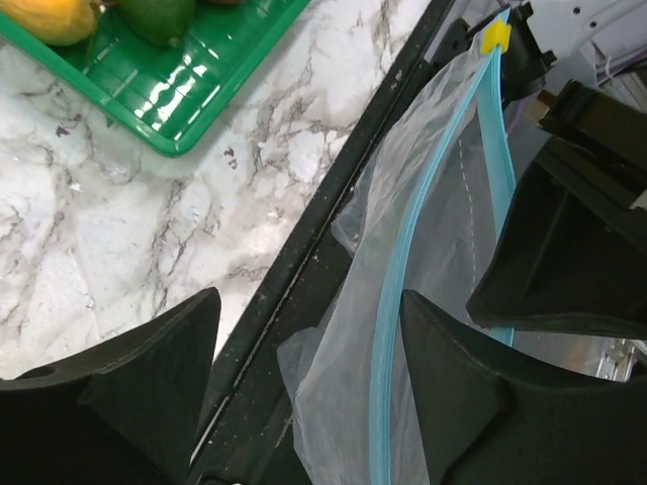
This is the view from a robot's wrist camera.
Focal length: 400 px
**Question:** Looking at a transparency of this image from the side where it reads correctly, is the dark green fruit @ (160, 20) to the left or right?
**Answer:** left

**Question:** Right or left: which direction should I push the dark green fruit @ (160, 20) to close its gap with the photo's centre line?
**Answer:** right

